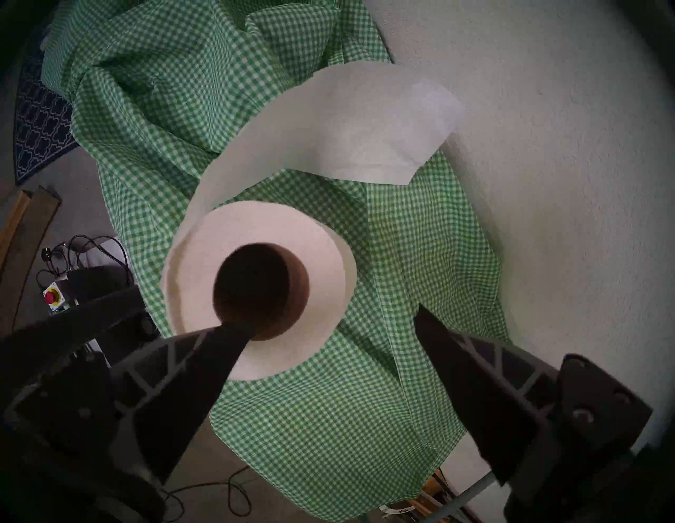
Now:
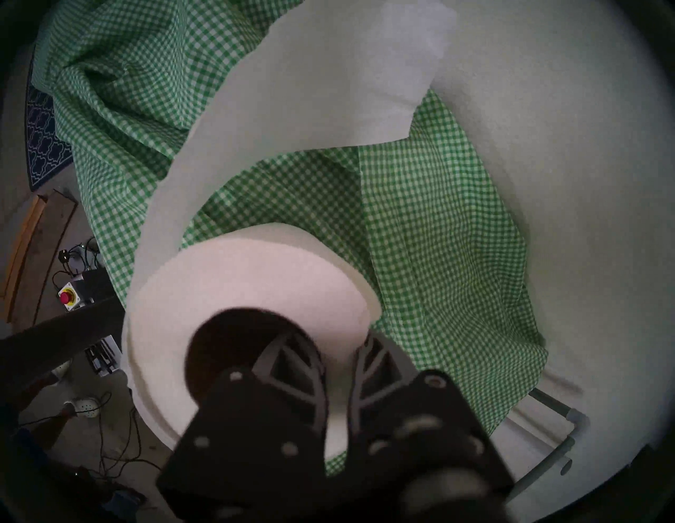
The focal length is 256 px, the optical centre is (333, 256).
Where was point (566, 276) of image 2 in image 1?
[532, 293]
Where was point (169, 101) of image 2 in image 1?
[198, 124]
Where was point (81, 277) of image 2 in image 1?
[66, 277]
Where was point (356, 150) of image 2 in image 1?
[364, 185]
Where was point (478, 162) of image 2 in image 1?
[462, 196]
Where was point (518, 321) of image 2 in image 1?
[490, 329]
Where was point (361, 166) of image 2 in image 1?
[368, 198]
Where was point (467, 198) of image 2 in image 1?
[452, 229]
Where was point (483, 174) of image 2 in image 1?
[466, 205]
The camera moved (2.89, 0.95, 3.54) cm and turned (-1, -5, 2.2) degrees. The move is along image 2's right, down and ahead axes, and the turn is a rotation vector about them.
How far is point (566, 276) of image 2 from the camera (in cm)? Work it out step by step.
In image 1: (532, 293)
Lens distortion: too large to triangulate
Depth by eye ≈ 22.1 cm
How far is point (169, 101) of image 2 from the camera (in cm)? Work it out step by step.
In image 1: (198, 124)
Lens distortion: too large to triangulate
Depth by eye ≈ 18.7 cm
